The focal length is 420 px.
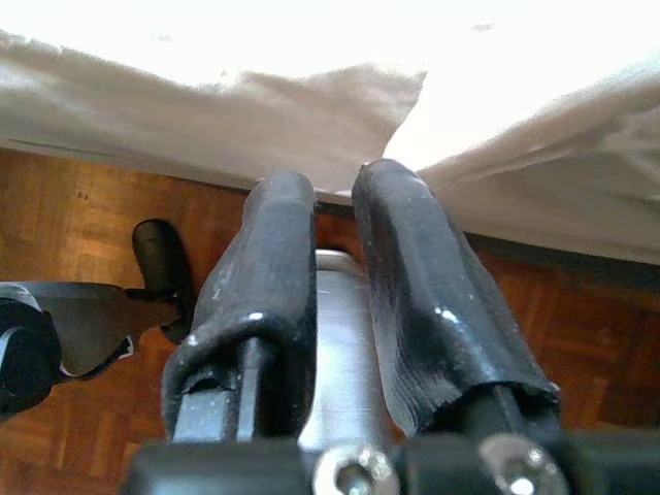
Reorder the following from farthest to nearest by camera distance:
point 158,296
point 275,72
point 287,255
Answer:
point 158,296 > point 275,72 > point 287,255

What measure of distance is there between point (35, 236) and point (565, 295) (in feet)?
3.002

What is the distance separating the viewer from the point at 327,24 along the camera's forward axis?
0.639ft

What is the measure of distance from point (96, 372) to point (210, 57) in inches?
14.20

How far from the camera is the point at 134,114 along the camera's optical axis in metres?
0.226

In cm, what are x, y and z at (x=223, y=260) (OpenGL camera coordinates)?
(-1.8, -0.3, -6.8)

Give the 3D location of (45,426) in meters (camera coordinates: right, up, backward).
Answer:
(-0.504, -0.324, -0.725)

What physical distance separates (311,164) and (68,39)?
0.451ft

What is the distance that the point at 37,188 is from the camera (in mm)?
655

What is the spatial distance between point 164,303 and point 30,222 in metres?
0.260

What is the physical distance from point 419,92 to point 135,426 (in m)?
0.769

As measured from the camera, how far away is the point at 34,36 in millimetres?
205

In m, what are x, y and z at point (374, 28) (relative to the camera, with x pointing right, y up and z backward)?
(0.021, 0.101, -0.191)

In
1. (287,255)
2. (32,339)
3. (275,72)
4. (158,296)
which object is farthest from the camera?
(158,296)

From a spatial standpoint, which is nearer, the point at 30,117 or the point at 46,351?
the point at 30,117

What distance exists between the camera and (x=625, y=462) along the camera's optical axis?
0.172ft

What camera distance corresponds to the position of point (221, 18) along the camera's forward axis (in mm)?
199

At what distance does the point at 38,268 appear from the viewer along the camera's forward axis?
0.679 m

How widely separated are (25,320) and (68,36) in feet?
0.759

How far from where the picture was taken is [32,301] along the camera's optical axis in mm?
345

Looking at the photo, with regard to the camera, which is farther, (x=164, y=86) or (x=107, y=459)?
(x=107, y=459)

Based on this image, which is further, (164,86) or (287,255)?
(164,86)

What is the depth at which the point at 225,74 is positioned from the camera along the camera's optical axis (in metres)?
0.206
